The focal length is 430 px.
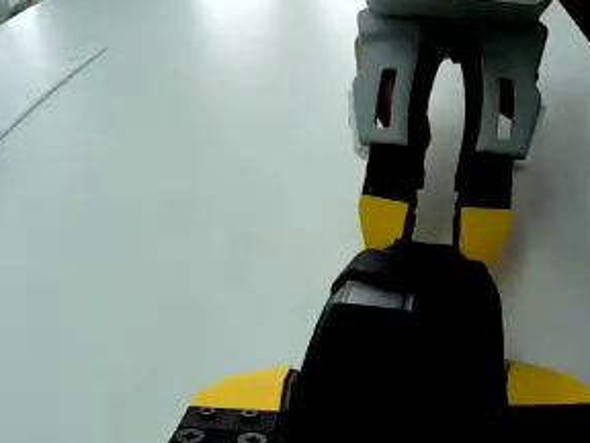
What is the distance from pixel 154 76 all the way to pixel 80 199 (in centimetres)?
17.8

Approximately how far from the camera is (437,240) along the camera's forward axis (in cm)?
20.9

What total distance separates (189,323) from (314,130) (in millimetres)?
159

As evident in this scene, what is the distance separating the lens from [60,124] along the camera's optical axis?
1.184 feet

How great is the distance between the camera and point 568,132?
0.840 feet

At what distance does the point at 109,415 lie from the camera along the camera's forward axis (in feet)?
0.543

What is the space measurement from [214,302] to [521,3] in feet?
0.608

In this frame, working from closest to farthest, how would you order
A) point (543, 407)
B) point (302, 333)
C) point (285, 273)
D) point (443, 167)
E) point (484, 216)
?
point (543, 407)
point (484, 216)
point (302, 333)
point (285, 273)
point (443, 167)

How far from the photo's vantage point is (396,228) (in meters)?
0.172

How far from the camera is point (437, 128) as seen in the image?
0.277 meters

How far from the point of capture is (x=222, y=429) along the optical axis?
0.089 m

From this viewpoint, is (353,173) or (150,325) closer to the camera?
(150,325)

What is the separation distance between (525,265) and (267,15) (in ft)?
1.428

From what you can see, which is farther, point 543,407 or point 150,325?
point 150,325

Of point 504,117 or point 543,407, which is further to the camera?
point 504,117

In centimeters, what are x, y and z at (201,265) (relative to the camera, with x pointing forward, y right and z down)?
(22.0, -4.9, 2.3)

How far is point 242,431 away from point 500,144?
144 millimetres

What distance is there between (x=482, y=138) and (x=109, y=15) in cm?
68.0

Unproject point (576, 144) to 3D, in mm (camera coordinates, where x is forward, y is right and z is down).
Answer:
(245, 190, -50)

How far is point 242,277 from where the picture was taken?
0.211 meters

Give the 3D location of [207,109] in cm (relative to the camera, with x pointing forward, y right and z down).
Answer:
(33.4, -7.2, -8.6)

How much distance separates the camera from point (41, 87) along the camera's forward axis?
0.439 m

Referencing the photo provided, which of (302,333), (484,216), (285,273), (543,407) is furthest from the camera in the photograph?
(285,273)
